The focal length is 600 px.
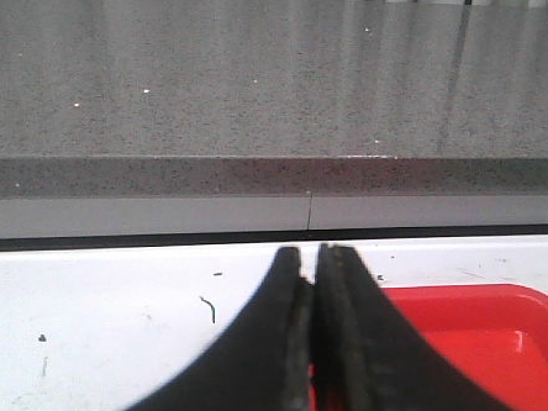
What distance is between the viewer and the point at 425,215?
60.5 cm

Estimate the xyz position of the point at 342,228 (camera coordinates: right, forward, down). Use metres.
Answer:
(0.069, 0.611, 0.024)

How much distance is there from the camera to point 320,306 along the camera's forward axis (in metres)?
0.108

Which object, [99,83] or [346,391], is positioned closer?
[346,391]

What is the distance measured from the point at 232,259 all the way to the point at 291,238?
0.222ft

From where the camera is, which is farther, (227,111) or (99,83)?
(99,83)

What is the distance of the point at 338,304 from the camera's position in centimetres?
9.5

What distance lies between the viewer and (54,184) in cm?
54.7

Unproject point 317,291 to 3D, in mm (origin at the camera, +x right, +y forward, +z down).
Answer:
(8, 112, 16)

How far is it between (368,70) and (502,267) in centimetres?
32.3

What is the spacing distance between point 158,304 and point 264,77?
12.98 inches

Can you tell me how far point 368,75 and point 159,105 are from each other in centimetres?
27.8

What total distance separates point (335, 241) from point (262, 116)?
0.492ft

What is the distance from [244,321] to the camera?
9.0 cm

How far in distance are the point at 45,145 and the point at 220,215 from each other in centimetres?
16.7

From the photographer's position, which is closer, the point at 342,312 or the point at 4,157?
the point at 342,312

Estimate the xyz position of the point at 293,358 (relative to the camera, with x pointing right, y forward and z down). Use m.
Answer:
(0.003, 0.082, 0.020)

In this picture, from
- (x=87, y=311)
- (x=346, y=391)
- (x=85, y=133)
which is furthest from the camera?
(x=85, y=133)

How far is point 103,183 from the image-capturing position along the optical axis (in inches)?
21.66

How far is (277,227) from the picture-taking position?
1.982 feet

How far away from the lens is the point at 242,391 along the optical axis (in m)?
0.071

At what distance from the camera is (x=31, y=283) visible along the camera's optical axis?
0.538m

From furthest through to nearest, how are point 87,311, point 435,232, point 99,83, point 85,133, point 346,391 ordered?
point 99,83 → point 435,232 → point 85,133 → point 87,311 → point 346,391
